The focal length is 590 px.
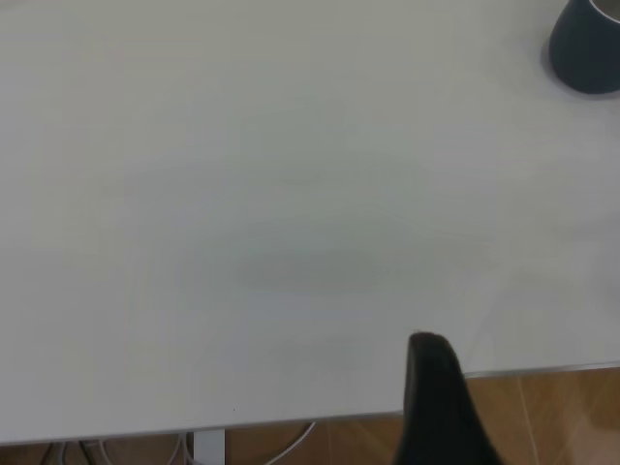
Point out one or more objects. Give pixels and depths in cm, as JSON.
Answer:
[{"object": "grey cup", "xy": [585, 47], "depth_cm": 52.1}]

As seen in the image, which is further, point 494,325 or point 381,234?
point 381,234

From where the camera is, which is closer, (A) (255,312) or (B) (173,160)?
(A) (255,312)

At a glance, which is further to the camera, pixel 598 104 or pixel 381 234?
pixel 598 104

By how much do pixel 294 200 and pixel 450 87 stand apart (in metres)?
0.19

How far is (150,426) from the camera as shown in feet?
1.44

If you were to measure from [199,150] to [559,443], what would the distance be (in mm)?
1198

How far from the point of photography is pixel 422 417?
92mm

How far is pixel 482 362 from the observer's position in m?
0.45

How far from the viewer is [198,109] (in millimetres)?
558

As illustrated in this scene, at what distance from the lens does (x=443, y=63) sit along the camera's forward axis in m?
0.58

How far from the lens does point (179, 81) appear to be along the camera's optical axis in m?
0.57

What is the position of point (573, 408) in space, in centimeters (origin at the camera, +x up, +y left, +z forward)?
(-39.6, -60.3, 140.5)

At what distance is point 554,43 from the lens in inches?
22.01

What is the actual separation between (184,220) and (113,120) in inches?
5.05

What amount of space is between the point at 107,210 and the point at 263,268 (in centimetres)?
14.7

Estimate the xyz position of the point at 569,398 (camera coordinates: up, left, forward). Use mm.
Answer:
(-376, -595, 1414)

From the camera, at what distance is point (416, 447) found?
0.08 metres
